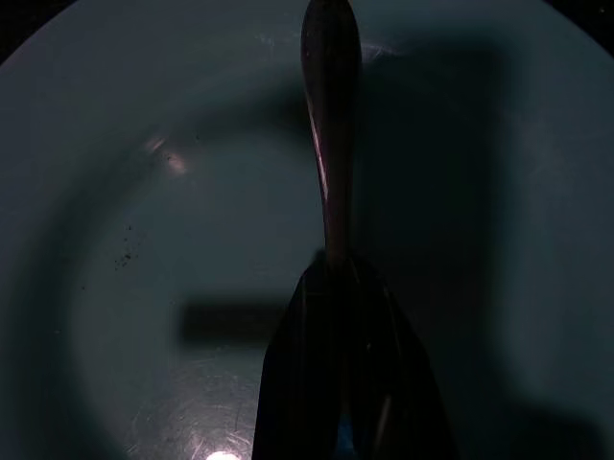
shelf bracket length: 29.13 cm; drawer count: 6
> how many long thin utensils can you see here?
there's just one.
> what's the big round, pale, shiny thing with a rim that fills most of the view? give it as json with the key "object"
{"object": "plate"}
> Is the camera closer to the surface at 542,226 than to the surface at 314,99? Yes or no?
No
> How far into the scene is the surface at 196,374, counting from the camera? Use inches. Tell me briefly.
3.9 inches, roughly.
> Work out how far the spot near 332,144 is from the camera's viewpoint. Use inches. Tell me briefly.
Estimated at 3.3 inches.
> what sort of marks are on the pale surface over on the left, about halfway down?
there's a little cluster of small dark specks.
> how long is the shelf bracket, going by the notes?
29.13 cm
